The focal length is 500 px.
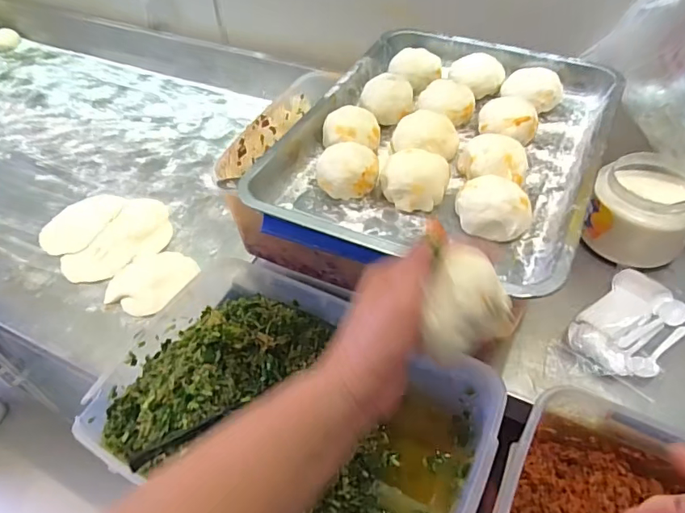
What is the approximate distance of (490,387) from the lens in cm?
57.5

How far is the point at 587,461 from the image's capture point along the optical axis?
59.9 centimetres

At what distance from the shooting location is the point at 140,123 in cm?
110.2

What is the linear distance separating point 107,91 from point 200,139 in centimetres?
35.3

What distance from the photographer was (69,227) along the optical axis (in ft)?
2.882

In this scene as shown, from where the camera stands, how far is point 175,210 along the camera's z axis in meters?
0.900

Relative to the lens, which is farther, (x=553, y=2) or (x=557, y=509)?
(x=553, y=2)

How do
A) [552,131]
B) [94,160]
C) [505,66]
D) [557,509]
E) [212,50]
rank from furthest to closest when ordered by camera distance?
[212,50]
[94,160]
[505,66]
[552,131]
[557,509]

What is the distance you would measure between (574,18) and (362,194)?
0.460 meters

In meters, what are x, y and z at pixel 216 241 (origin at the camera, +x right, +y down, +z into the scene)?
(-0.214, -0.025, 0.841)

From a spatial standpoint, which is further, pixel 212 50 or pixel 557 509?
pixel 212 50

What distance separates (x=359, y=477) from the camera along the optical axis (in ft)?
2.023

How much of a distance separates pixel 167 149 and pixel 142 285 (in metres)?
0.375

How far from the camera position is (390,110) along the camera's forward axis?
65.7cm

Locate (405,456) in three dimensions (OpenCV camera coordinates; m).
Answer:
(0.082, 0.261, 0.641)

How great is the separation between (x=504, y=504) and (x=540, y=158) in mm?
396

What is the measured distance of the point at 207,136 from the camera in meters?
1.069

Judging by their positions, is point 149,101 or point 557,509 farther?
point 149,101

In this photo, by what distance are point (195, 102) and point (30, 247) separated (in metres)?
0.501

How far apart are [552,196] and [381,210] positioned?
0.630 ft

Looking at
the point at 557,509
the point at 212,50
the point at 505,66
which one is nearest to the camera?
the point at 557,509

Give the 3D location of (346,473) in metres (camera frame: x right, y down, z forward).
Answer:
(0.004, 0.269, 0.611)

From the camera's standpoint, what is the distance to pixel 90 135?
108.2cm
